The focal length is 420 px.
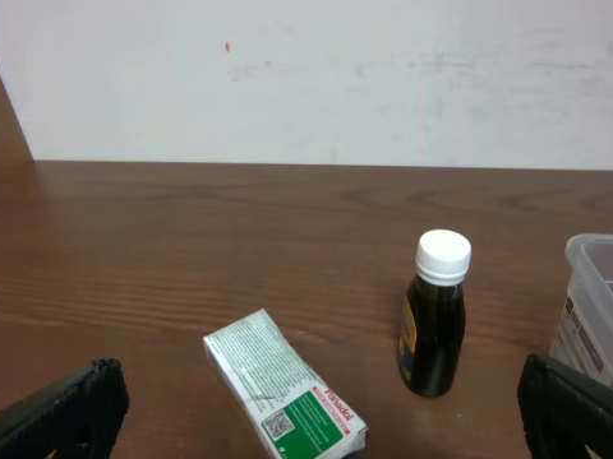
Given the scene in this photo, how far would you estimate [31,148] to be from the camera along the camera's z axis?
672 mm

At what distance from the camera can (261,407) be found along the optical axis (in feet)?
0.785

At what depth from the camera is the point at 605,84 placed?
0.501 m

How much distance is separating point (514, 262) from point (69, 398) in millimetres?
401

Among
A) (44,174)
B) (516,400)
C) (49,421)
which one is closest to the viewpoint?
(49,421)

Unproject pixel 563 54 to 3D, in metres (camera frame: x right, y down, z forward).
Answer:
(0.309, -0.211, 0.490)

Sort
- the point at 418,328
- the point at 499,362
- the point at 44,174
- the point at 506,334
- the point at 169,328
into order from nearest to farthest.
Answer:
the point at 418,328 → the point at 499,362 → the point at 506,334 → the point at 169,328 → the point at 44,174

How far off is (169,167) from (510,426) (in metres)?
0.548

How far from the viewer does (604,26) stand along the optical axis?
0.469 m

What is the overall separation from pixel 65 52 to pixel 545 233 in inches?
25.81

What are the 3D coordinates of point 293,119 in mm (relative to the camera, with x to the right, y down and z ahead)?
(-19, -154, 581)

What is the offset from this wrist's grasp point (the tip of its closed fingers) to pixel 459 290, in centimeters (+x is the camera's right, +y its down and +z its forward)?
(8.8, 0.1, 14.4)

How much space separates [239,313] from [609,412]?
1.018 ft

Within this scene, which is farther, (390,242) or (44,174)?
(44,174)

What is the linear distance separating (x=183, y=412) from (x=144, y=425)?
0.024 metres

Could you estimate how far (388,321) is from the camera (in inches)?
13.25

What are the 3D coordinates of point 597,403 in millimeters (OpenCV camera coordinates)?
(48, 29, 67)

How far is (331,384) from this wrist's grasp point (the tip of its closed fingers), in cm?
20.6

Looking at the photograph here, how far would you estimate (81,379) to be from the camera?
84mm

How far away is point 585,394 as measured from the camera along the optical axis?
0.229 feet

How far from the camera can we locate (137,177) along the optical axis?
0.603 m

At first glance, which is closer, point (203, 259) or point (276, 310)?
point (276, 310)

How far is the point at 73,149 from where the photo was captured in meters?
0.661

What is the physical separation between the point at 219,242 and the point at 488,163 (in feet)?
1.269

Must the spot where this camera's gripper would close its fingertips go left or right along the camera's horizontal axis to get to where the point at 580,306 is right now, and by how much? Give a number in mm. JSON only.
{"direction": "right", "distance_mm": 156}

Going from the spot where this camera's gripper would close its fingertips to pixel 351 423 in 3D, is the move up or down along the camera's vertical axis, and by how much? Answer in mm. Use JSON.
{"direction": "down", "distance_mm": 74}

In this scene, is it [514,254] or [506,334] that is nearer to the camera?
[506,334]
